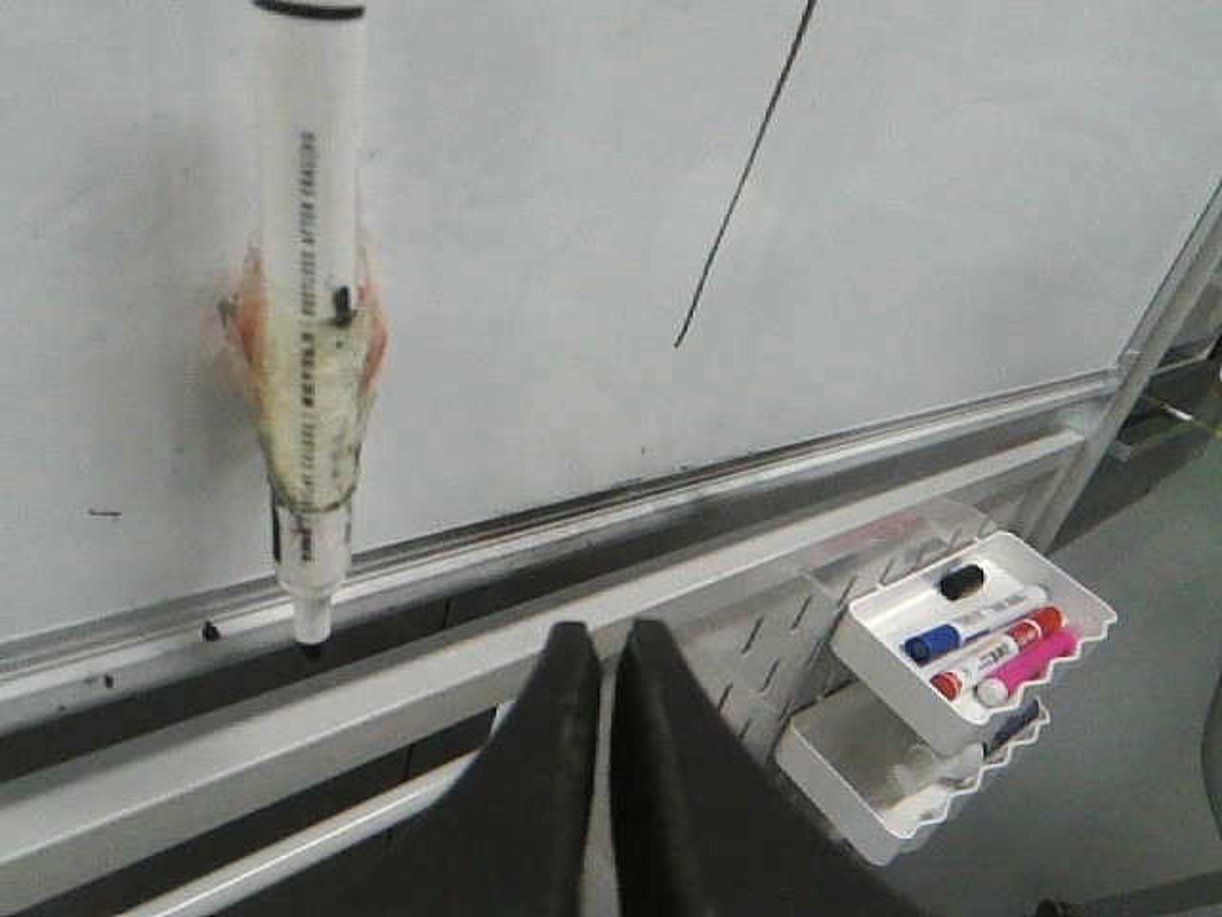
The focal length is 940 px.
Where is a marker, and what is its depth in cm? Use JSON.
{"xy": [944, 639], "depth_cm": 52.4}
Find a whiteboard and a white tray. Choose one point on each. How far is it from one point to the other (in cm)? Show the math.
Whiteboard: pixel (982, 180), depth ≈ 32.7 cm
White tray: pixel (909, 606), depth ≈ 55.2 cm
Gap across the image ≈ 19.7 cm
Depth gap = 55.2 − 32.7 = 22.5 cm
Total distance = √(gap across the image² + depth gap²) = √(19.7² + 22.5²) = 29.9 cm
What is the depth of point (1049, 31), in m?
0.302
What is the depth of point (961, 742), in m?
0.463
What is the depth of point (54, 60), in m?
0.133
